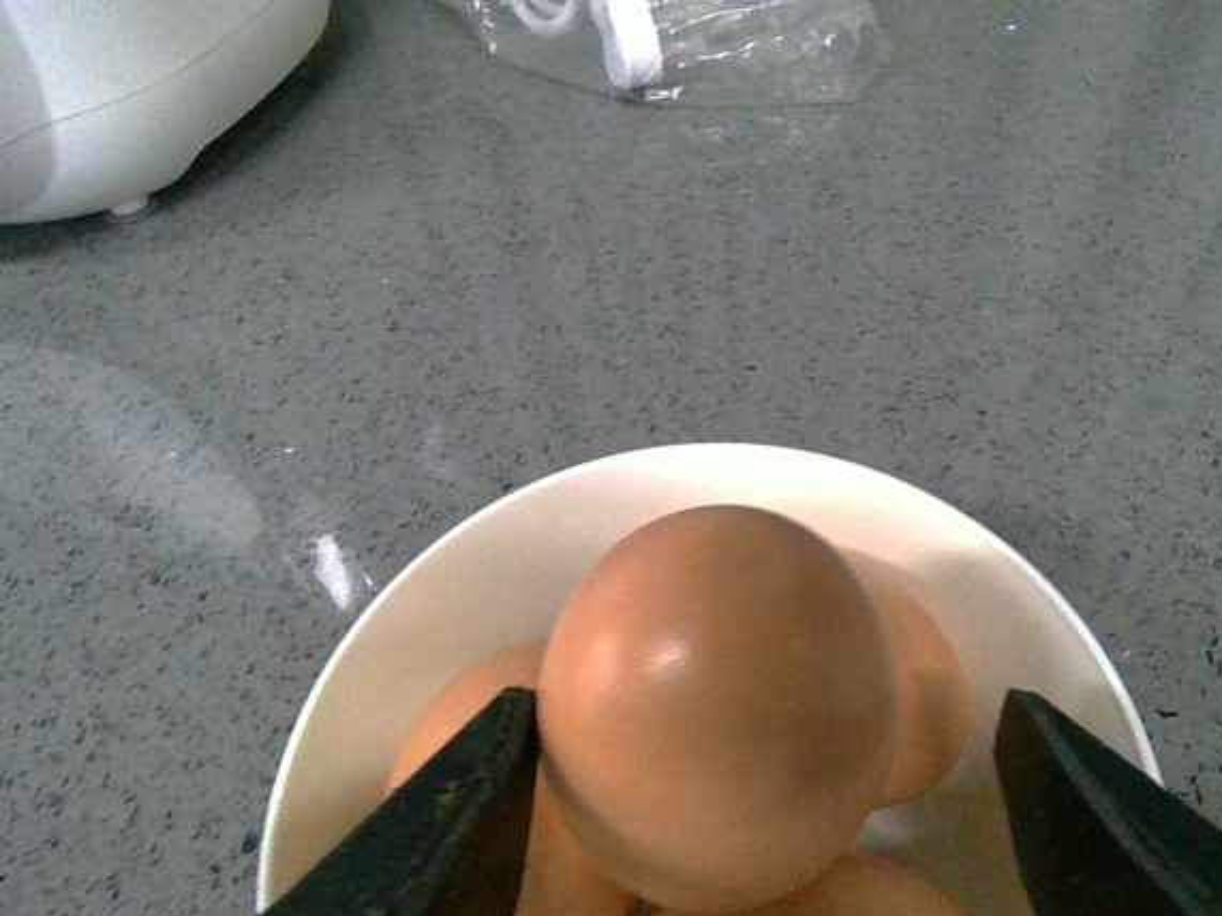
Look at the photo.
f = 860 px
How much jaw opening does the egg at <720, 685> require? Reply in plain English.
roughly 0.040 m

